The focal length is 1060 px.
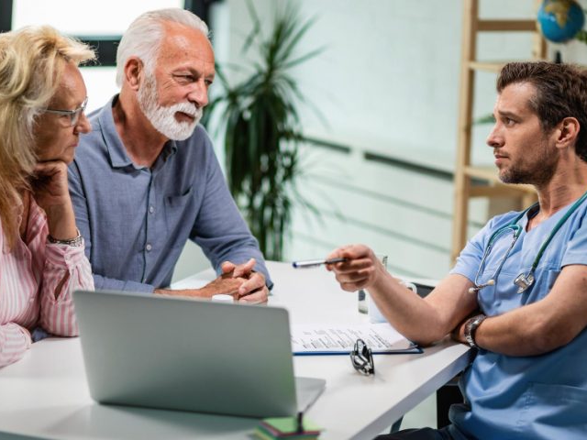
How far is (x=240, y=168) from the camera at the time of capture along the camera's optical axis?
4679 mm

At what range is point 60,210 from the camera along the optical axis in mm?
2153

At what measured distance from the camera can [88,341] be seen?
1.72 m

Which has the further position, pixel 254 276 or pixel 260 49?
pixel 260 49

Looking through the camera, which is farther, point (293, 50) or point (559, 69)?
point (293, 50)

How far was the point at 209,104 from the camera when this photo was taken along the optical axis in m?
4.62

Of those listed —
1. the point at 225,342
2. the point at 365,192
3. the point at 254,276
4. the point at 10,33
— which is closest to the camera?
the point at 225,342

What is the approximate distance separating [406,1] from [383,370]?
2.82m

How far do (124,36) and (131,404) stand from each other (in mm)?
1217

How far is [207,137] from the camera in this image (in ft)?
9.33

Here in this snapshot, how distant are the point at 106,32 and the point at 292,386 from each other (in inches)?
139

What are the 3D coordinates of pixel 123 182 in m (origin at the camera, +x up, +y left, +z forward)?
(0.09, 0.42, 2.61)

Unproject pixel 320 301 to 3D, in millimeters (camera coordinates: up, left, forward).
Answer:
(-191, -64, 2481)

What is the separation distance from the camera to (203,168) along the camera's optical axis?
2.77 m

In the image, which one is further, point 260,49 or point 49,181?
point 260,49

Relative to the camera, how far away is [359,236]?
4950mm

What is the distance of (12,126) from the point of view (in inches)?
77.9

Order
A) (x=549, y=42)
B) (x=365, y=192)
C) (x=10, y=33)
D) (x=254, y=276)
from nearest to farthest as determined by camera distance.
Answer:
(x=10, y=33) → (x=254, y=276) → (x=549, y=42) → (x=365, y=192)

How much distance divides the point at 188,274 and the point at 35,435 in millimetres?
2152

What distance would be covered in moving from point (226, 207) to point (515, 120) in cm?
93

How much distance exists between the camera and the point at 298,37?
15.2ft

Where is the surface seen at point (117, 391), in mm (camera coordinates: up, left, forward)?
(-286, 292, 1754)

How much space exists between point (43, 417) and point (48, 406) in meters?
0.05
